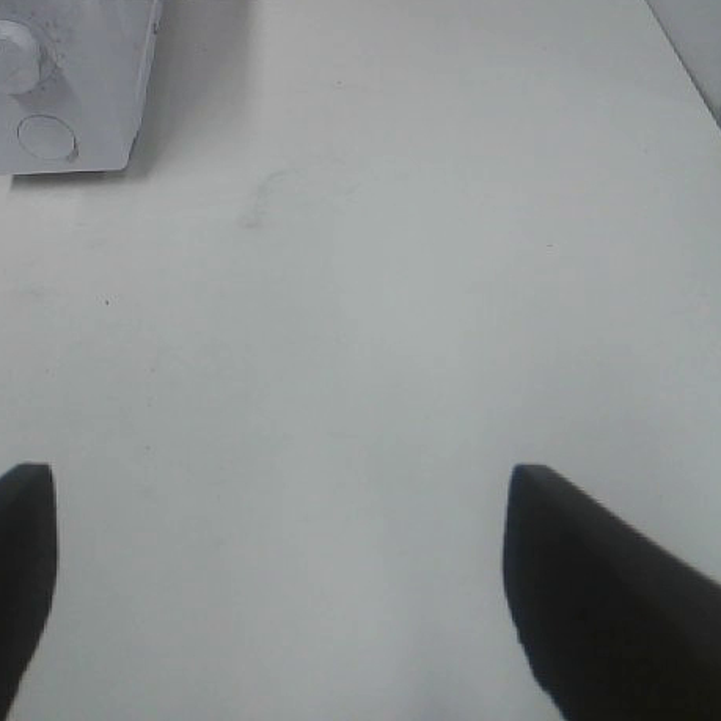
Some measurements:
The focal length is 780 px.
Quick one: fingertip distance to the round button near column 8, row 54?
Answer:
roughly 0.388 m
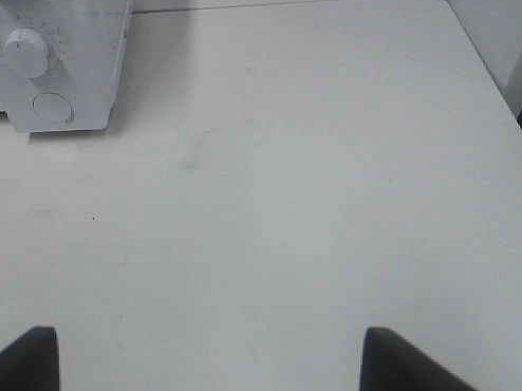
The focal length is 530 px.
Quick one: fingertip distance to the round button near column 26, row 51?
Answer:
roughly 0.388 m
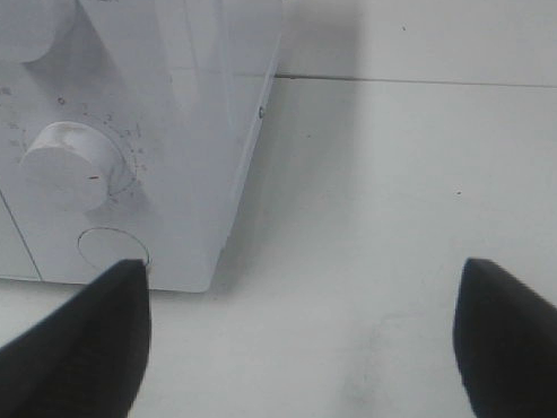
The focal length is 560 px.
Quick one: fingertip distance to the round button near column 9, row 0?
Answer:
roughly 0.142 m
